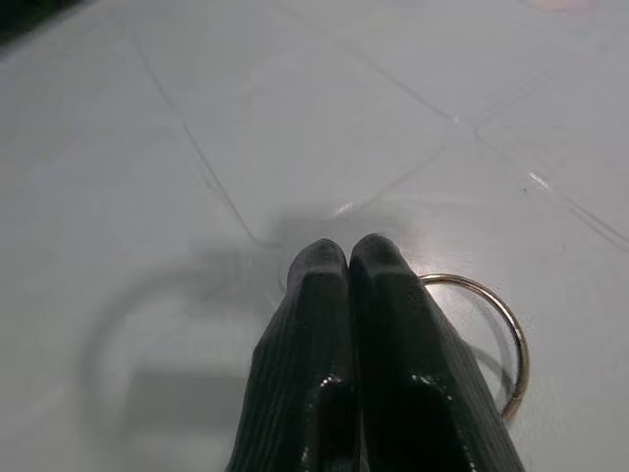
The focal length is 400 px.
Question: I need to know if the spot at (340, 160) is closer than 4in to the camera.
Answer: Nope.

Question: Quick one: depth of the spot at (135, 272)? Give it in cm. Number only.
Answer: 14.1

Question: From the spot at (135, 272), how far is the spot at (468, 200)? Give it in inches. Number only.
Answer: 5.0

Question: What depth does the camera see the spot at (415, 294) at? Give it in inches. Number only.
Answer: 2.7

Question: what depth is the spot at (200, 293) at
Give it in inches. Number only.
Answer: 5.2

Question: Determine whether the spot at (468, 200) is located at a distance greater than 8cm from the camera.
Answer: Yep.

